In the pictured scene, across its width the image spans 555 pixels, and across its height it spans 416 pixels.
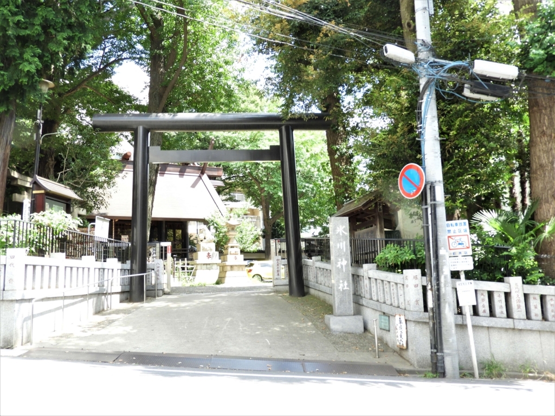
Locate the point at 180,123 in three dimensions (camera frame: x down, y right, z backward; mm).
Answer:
(-2787, -3179, -15211)

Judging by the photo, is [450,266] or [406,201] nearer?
[450,266]

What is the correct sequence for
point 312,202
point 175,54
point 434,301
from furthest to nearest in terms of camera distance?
point 312,202
point 175,54
point 434,301

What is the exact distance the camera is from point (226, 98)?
2397cm

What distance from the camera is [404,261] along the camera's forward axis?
9617mm

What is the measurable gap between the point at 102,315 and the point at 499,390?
9539mm

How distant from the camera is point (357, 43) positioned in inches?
501

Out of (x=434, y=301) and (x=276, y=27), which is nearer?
(x=434, y=301)

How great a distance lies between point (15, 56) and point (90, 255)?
607cm

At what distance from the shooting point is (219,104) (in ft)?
77.5

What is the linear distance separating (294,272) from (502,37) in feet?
28.6

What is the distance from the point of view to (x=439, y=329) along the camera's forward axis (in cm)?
789

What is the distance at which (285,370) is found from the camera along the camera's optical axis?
791cm

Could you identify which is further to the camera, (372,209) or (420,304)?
(372,209)

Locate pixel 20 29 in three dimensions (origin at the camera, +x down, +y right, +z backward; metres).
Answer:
(-4.90, -7.06, -12.71)

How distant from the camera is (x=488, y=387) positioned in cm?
697

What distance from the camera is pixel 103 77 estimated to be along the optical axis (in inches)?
866

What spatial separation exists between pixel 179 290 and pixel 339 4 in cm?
1253

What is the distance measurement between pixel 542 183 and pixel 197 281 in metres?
19.1

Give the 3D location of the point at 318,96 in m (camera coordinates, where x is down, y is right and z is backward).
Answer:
(-3.16, 1.15, -13.06)

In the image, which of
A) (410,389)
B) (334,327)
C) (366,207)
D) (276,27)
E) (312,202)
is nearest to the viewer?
(410,389)

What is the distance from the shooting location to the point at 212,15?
1975 centimetres

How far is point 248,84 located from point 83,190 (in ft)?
29.7
